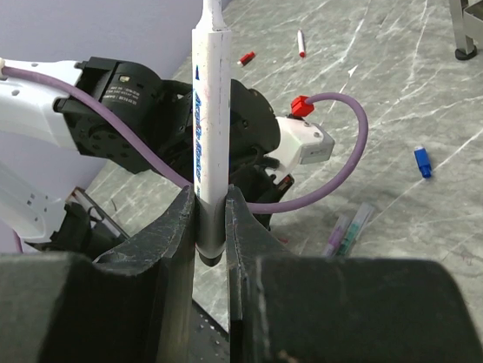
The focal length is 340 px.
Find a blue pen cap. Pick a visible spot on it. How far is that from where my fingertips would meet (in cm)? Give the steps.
Where the fingertips would meet: at (211, 194), depth ≈ 14.9 cm
Blue pen cap: at (422, 160), depth ≈ 37.9 cm
Forward = object depth - fingertip depth = 37.9 - 14.9 = 23.0 cm
Right of the fingertips ≈ 22.8 cm
Down from the fingertips ≈ -0.9 cm
Distance = √(forward² + right² + down²) = √(23.0² + 22.8² + (-0.9)²) = 32.4 cm
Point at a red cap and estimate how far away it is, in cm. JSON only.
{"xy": [301, 110], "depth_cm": 36.4}
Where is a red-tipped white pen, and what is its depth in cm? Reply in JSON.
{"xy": [301, 36], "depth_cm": 66.3}
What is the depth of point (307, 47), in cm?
63.9
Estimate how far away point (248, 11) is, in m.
0.86
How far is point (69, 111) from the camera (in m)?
0.26
